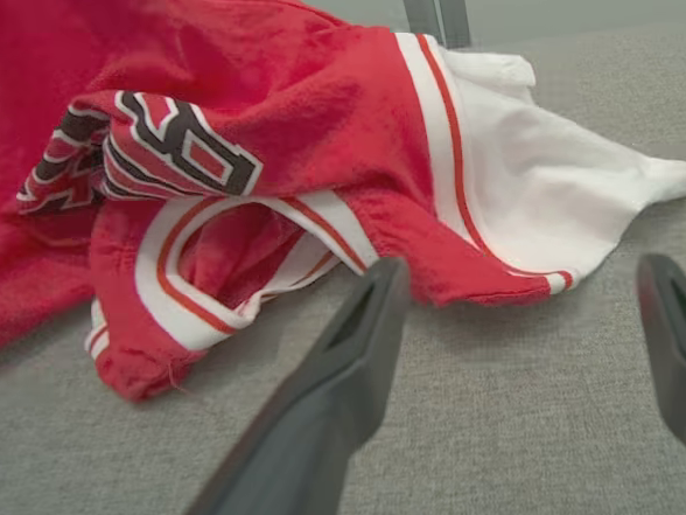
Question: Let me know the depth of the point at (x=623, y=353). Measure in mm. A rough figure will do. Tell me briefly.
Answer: Looks like 187 mm.

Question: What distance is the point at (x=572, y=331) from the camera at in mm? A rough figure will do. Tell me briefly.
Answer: 200 mm or so.

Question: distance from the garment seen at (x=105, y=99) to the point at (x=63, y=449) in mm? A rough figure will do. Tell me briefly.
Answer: Somewhere around 125 mm.

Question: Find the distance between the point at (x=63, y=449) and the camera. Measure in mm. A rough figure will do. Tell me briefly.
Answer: It's about 238 mm away.

